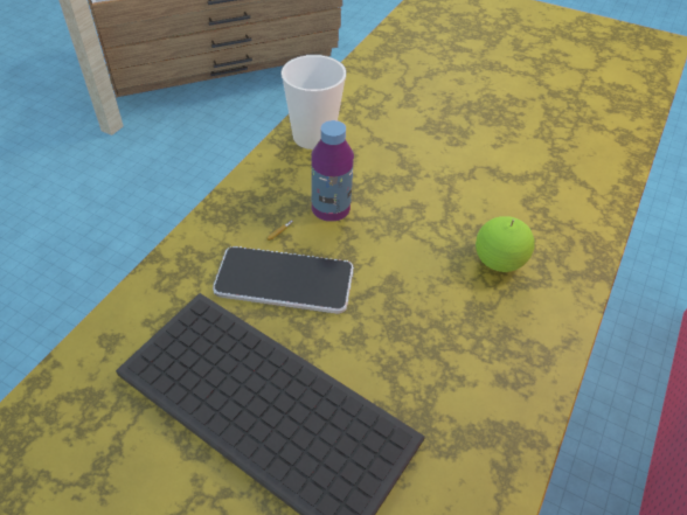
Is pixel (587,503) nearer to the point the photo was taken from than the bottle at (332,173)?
no
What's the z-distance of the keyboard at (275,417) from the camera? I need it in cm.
59.7 centimeters
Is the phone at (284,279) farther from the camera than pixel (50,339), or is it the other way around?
pixel (50,339)
